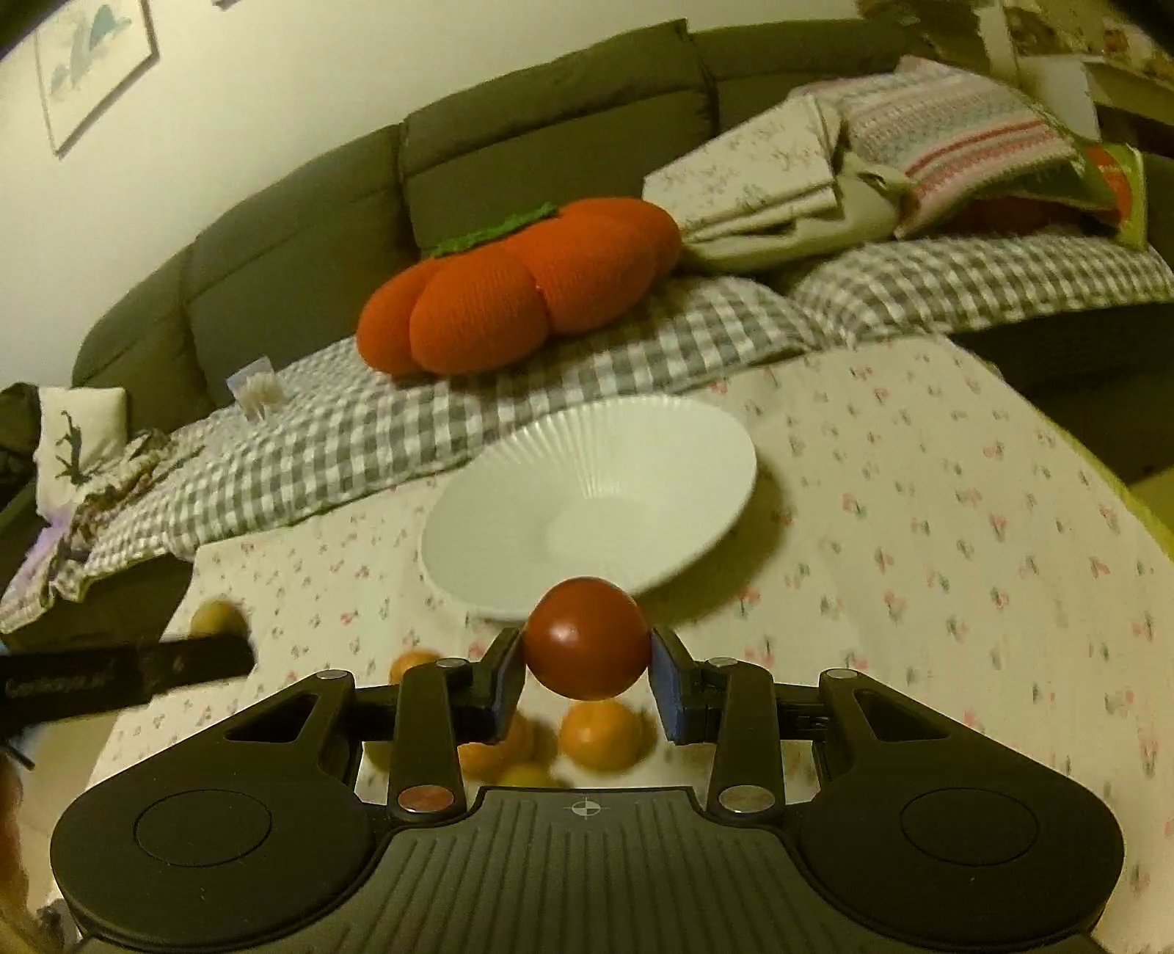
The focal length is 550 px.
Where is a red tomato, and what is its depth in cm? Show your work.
Position in the image: (585, 641)
Edges: (539, 603), (636, 679)
Span in pixels = sqrt((636 - 539)^2 + (679 - 603)^2) = 123 px
Actual span ≈ 3.1 cm
Depth = focal length * actual span / span in pixels = 550 * 3.1 / 123 = 13.9 cm
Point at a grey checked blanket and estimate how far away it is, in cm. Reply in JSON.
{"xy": [352, 435], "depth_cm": 50.2}
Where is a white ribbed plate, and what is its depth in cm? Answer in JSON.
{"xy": [621, 492], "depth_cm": 37.0}
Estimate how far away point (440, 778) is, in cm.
6.2
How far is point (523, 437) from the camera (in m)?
0.41
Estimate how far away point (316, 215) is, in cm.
87.2
